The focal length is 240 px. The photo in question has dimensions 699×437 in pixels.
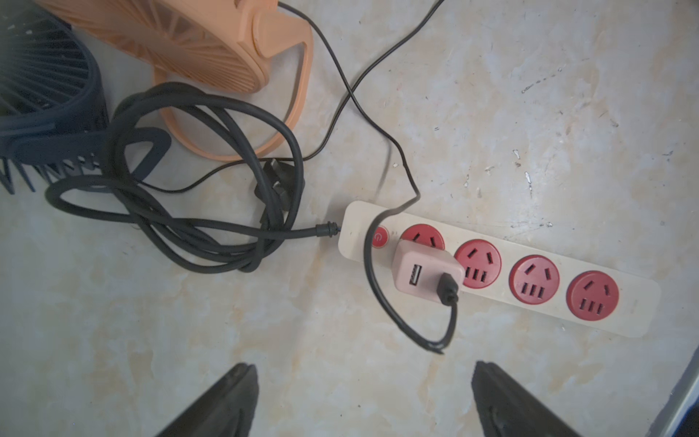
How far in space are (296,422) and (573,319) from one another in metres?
0.263

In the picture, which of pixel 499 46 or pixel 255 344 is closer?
pixel 499 46

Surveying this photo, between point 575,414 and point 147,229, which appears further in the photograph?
point 575,414

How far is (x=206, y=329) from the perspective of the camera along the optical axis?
0.244 metres

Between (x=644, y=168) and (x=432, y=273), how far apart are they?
214mm

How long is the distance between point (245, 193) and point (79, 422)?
0.303 m

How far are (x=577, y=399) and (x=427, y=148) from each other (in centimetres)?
25.5

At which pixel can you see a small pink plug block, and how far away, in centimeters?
[424,276], 15.2 centimeters

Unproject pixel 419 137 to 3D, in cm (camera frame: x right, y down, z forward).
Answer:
(5.4, -7.7, 21.5)

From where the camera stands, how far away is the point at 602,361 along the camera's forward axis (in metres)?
0.220

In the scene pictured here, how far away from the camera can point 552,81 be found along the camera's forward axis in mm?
203

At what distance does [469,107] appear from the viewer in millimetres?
210

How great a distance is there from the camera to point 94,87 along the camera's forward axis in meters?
0.175

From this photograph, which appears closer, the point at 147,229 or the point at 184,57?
the point at 184,57

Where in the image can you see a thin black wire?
[367, 272]

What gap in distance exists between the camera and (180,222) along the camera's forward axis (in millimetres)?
208

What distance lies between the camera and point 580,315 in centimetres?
18.9

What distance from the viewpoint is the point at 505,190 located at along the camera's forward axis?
0.214m

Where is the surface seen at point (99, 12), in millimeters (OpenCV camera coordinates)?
(-133, -105, 126)

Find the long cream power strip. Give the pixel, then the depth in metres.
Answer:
(506, 271), 0.192 metres
